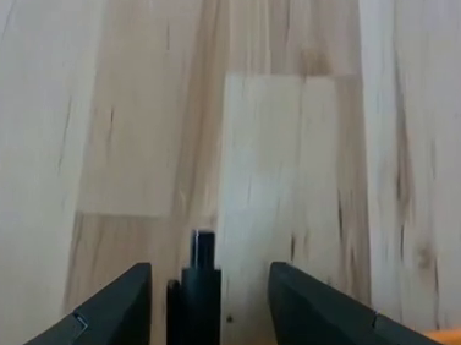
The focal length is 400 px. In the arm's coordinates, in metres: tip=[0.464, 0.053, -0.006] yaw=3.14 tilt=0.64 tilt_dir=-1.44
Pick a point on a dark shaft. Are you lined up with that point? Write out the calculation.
Dark shaft: pixel (198, 334)
Spot straight below the gripper: (218, 283)
Gap right in the picture ≈ -0.005 m
Gap up in the picture ≈ -0.013 m
Picture right, in the arm's axes = (cos(yaw), sin(yaw)) = (cos(3.14), sin(3.14)) = (-1.000, 0.002)
Picture up, in the arm's axes = (-sin(yaw), cos(yaw)) = (-0.002, -1.000)
Move = gap right · picture right + gap up · picture up = -0.005 · (-1.000, 0.002) + (-0.013) · (-0.002, -1.000) = (0.005, 0.013) m
Goal = tip + move = (0.464, 0.053) + (0.005, 0.013) = (0.469, 0.066) m
Distance to move = √(0.005² + 0.013²) = 0.014 m
Lined up (within 0.02 m)? 0.014 < 0.02, so yes
